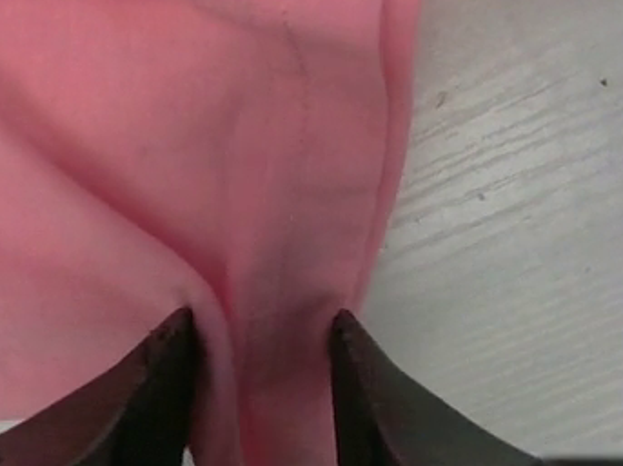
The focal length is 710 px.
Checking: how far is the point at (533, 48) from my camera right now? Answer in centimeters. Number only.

13.8

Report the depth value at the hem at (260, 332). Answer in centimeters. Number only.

14.6

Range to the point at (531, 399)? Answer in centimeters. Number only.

15.8

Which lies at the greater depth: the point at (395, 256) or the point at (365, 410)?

point at (395, 256)

